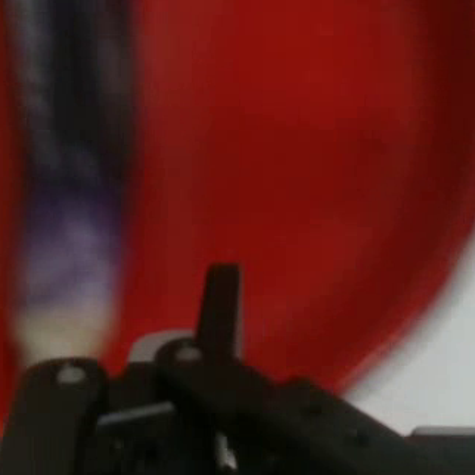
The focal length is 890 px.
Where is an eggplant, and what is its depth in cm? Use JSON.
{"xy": [67, 70], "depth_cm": 27.6}
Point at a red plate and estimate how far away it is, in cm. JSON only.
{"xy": [303, 70], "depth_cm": 30.4}
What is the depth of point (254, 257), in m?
0.293
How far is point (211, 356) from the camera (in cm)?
13.0
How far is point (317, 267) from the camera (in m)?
0.290
